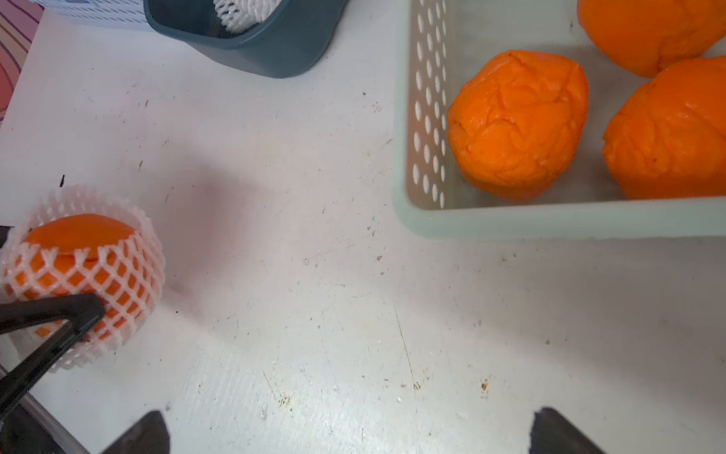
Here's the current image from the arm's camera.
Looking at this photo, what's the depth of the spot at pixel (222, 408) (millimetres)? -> 275mm
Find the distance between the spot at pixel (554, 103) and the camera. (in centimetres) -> 16.8cm
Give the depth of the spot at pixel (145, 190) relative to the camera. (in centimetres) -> 35.4cm
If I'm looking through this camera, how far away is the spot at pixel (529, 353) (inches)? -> 8.1in
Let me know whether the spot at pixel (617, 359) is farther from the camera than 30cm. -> no
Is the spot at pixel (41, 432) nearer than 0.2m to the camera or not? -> no
